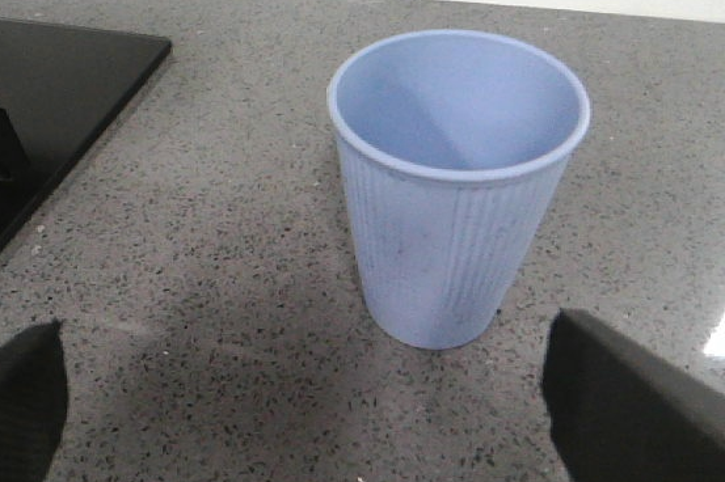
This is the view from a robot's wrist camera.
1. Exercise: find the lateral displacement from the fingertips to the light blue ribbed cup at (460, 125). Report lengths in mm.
Looks like 60 mm right.
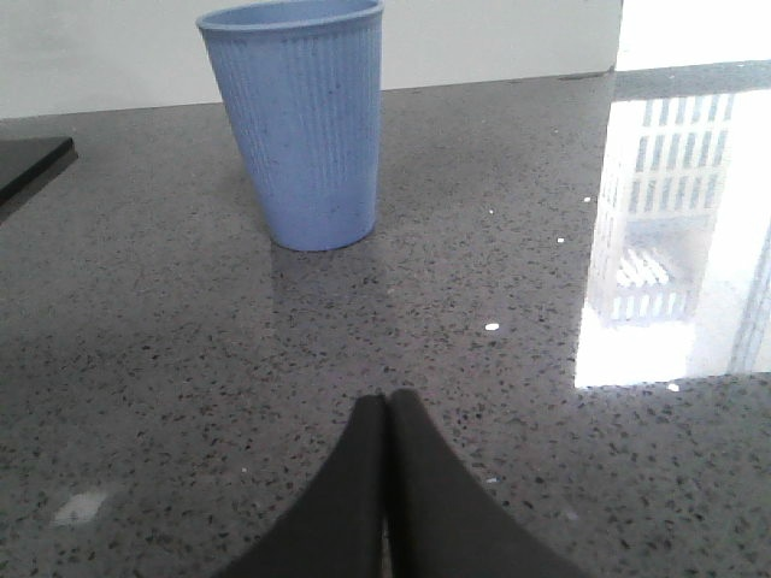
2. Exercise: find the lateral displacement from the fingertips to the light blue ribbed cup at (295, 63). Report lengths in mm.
Looks like 37 mm left.
